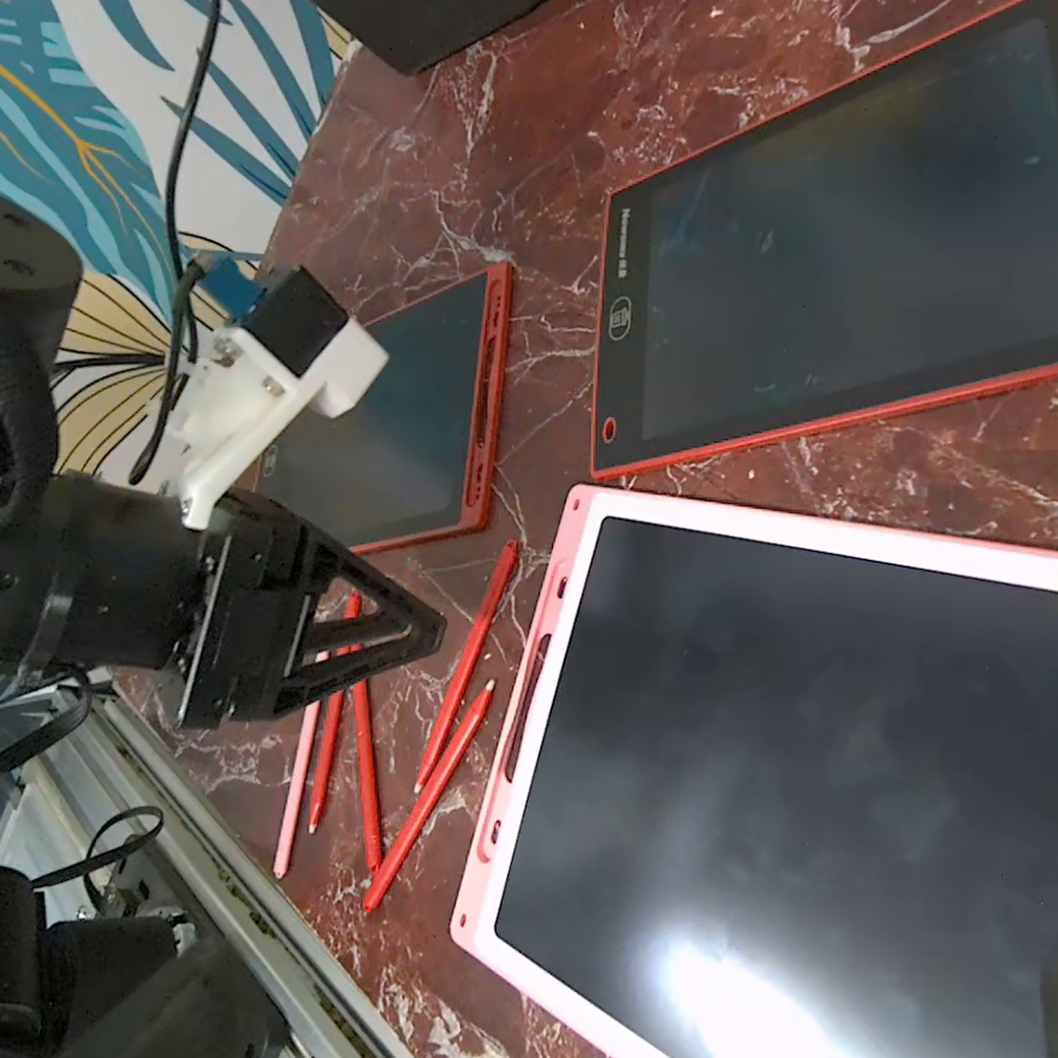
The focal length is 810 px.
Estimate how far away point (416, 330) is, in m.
0.480
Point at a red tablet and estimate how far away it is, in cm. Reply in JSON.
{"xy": [914, 247], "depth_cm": 30.0}
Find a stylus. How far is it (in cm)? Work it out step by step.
Position in the image: (457, 748)
Edges: (365, 909), (493, 685)
Span in pixels = sqrt((493 - 365)^2 + (909 - 685)^2) = 258 px
True span ≈ 11.6 cm
Depth = focal length * true span / span in pixels = 810 * 11.6 / 258 = 36.4 cm
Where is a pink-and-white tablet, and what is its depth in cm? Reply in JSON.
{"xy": [874, 758], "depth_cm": 25.9}
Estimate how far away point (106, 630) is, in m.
0.258
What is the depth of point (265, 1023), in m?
0.389
